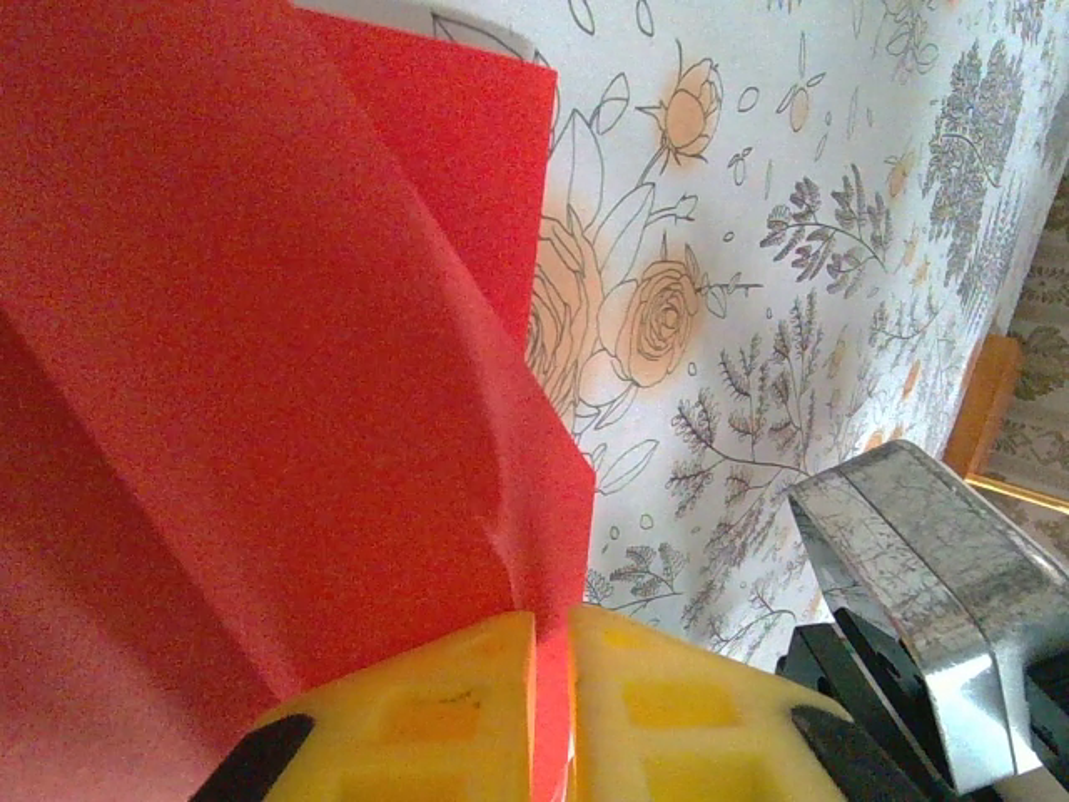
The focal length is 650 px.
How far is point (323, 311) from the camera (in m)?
0.07
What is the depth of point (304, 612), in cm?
7.4
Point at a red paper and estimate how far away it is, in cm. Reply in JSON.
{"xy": [261, 326], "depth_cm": 6.2}
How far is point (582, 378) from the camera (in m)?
0.12
